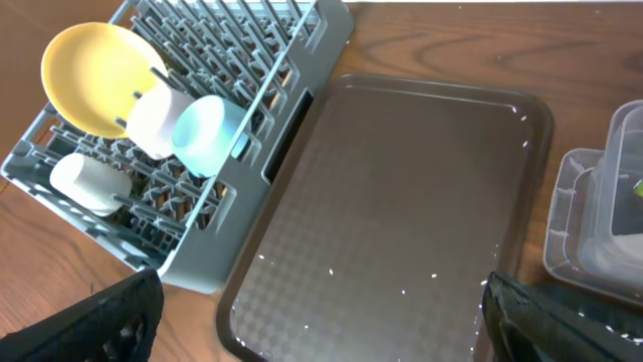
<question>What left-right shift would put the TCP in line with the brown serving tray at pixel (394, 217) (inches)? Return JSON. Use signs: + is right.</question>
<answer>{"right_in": 3.4}</answer>
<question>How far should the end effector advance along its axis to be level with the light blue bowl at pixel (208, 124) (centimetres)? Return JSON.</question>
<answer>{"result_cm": 33.6}</answer>
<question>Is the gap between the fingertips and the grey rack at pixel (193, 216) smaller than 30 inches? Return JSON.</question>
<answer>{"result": true}</answer>
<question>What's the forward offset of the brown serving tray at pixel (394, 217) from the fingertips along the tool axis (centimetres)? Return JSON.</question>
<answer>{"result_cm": 26.0}</answer>
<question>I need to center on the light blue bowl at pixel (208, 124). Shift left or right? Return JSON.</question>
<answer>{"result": "left"}</answer>
